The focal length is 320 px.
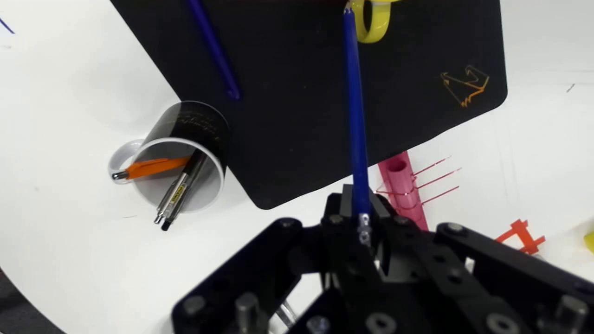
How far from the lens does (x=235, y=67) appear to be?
1.168ft

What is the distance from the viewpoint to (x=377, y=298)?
0.08 meters

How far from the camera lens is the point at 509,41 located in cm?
37.6

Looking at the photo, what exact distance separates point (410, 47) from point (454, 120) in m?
0.12

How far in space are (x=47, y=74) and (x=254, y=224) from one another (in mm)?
310

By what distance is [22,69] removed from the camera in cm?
33.4

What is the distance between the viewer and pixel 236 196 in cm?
44.9

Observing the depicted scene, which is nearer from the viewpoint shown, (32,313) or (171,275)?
(171,275)

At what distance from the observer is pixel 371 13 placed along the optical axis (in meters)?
0.27

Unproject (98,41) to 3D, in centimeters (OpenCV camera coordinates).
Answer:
(-20.0, -12.9, 32.9)

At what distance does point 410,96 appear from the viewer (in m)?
0.40

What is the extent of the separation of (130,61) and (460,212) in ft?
1.68

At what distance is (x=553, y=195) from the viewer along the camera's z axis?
514 millimetres

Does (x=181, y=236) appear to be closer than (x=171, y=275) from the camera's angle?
Yes

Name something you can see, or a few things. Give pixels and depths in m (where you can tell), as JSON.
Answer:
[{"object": "orange pen", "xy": [155, 168], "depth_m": 0.311}, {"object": "blue pencil", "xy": [356, 106]}]

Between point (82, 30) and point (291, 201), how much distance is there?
1.038ft

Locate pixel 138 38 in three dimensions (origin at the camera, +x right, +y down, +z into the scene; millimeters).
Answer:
(-160, -133, 331)

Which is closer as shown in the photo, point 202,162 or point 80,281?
point 202,162
